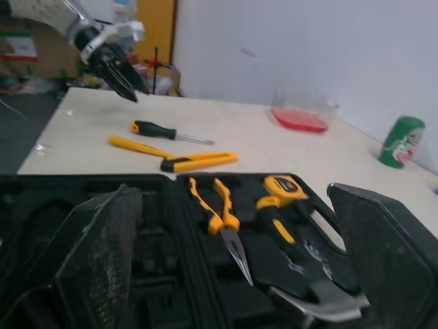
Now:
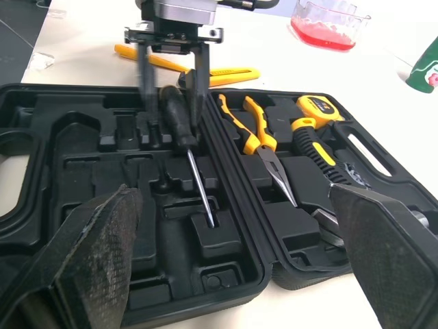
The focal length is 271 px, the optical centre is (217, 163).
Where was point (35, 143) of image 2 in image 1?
[11, 229]
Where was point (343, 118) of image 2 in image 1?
[306, 196]
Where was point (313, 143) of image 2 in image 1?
[274, 221]
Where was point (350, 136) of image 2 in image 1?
[313, 213]
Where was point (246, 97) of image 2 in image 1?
[215, 179]
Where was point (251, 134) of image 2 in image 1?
[215, 215]
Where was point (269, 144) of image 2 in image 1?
[232, 224]
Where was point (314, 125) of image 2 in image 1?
[278, 203]
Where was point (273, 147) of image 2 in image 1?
[235, 226]
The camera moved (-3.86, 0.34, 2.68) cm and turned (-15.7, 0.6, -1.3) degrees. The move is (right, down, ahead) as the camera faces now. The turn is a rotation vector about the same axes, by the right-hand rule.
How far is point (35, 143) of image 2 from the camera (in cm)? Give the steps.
In image 1: (11, 229)
Lens distortion: small
Without the rotation = (11, 229) rotated by (15.7, -0.6, 1.3) degrees = (11, 149)
Disparity in x = 11 - 35 = -24 px
Pixels from centre = 11 - 217 = -206 px
Depth = (focal length × move right - pixels from centre × move ahead) / disparity = (271 × (-3.86) - (-206) × 2.68) / (-24) = (-1046.06 - (-552.08)) / (-24) = -493.98 / (-24) = 20.6 cm
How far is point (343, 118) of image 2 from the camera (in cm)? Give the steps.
In image 1: (306, 196)
Lens distortion: small
Without the rotation = (306, 196) rotated by (15.7, -0.6, 1.3) degrees = (303, 123)
Disparity in x = 303 - 343 = -40 px
Pixels from centre = 303 - 217 = 86 px
Depth = (focal length × move right - pixels from centre × move ahead) / disparity = (271 × (-3.86) - 86 × 2.68) / (-40) = (-1046.06 - 230.48) / (-40) = -1276.54 / (-40) = 31.9 cm
